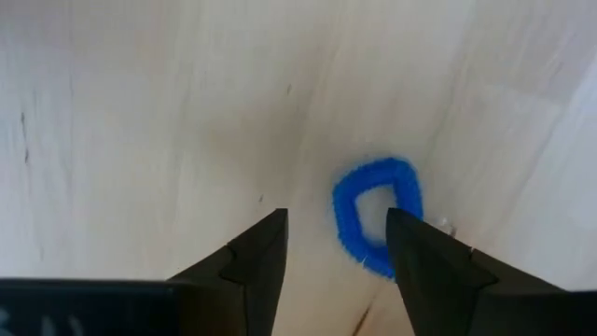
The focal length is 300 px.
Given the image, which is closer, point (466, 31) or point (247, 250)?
point (247, 250)

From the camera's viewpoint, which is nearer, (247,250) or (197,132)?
(247,250)

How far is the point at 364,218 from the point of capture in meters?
0.130

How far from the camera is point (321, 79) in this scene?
0.376ft

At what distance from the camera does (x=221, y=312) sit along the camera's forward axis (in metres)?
0.042

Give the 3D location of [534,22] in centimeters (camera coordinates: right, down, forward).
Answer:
(8.3, -5.3, 10.6)

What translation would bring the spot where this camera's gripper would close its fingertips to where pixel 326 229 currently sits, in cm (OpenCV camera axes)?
(0.1, 0.6, 2.5)

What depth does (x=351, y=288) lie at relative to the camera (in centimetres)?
14.4

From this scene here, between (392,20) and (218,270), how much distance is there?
10.0 centimetres

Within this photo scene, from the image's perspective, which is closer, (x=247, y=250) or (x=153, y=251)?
(x=247, y=250)

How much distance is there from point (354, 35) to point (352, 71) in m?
0.013

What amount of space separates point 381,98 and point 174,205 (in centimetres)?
9.8

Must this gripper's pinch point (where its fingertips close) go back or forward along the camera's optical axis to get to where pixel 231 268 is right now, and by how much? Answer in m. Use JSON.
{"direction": "back", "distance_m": 0.047}

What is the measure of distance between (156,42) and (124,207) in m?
0.072

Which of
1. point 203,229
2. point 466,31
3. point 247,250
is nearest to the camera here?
point 247,250

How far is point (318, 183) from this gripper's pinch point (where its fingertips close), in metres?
0.023

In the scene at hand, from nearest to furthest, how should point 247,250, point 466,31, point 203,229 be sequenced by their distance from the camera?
point 247,250 → point 466,31 → point 203,229

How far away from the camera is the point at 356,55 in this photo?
0.112 m

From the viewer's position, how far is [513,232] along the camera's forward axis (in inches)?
5.22

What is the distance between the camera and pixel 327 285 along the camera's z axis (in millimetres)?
144

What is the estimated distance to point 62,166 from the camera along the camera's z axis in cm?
12.9

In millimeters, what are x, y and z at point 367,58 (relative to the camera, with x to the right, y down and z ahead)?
(25, -42, 112)

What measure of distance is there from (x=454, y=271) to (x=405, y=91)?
73mm

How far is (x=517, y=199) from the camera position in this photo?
12.7cm

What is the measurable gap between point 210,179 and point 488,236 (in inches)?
4.91

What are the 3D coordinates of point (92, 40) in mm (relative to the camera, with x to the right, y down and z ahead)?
(-78, -49, 113)

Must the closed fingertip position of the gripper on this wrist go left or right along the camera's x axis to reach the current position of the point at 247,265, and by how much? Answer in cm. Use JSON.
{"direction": "left", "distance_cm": 2.1}
